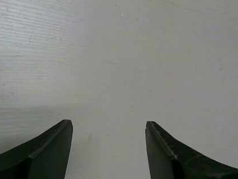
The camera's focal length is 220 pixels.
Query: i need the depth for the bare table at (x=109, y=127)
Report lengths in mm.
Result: 266 mm, roughly.
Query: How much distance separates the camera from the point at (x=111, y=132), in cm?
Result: Roughly 26.9 cm.
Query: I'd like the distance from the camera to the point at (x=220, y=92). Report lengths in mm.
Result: 387 mm, roughly.
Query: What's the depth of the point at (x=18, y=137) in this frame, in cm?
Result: Somewhere near 21.1 cm.
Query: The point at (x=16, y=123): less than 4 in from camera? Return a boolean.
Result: False
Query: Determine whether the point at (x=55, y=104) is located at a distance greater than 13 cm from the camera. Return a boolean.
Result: True
